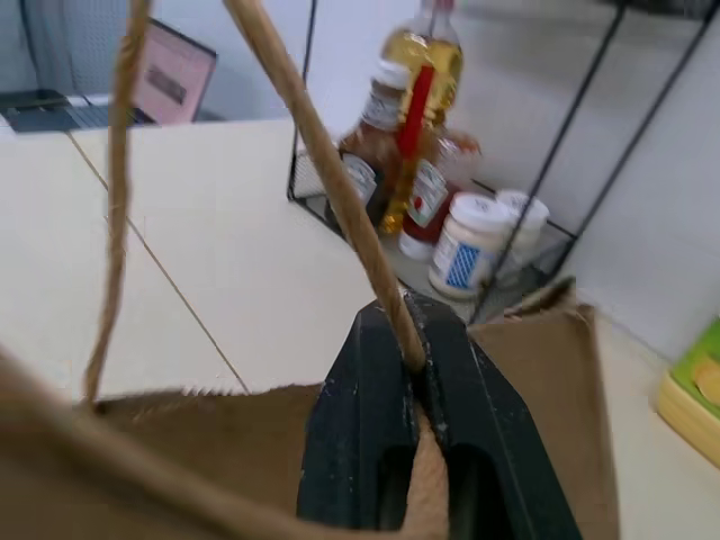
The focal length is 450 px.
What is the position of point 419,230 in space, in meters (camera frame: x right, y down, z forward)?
(0.071, -0.045, 0.497)

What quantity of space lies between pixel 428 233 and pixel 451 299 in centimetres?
7.9

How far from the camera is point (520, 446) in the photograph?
0.194 feet

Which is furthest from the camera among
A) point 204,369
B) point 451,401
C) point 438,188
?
point 438,188

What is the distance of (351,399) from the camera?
0.062 meters

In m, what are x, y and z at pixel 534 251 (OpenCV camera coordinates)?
(0.196, -0.021, 0.485)

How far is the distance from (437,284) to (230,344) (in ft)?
0.728

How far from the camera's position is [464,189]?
45.9 centimetres

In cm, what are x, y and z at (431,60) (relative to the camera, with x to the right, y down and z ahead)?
(7.6, -21.1, 44.3)

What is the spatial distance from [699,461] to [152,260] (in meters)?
0.512

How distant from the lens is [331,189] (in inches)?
2.37

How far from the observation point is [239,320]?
15.13 inches

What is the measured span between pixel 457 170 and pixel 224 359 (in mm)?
284

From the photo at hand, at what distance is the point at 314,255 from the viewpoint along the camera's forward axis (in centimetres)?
48.5

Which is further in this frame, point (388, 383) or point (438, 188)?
point (438, 188)

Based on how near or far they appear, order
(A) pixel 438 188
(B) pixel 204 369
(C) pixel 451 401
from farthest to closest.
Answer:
(A) pixel 438 188, (B) pixel 204 369, (C) pixel 451 401

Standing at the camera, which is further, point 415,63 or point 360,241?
point 415,63

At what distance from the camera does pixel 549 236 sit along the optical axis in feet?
1.652

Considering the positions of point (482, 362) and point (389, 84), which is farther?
point (389, 84)

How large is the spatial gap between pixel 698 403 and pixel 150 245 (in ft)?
1.675

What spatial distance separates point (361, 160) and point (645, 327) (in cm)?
35.8

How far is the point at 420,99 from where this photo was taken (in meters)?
0.450

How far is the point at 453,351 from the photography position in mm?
69
